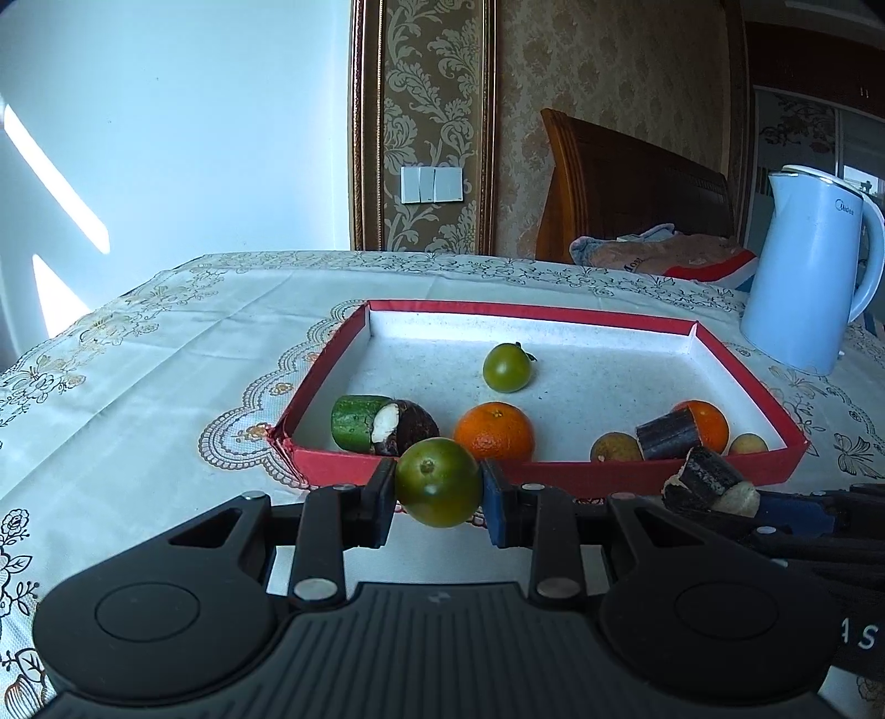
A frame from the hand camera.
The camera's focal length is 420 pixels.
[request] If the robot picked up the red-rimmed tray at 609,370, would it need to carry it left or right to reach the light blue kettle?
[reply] Right.
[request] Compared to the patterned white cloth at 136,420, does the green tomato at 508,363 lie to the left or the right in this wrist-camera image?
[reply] Right.
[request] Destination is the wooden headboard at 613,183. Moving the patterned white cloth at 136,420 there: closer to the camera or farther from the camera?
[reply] Farther.
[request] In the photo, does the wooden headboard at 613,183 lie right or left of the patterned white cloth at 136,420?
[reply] Right.
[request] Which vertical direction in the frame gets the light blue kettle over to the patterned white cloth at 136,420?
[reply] Down.
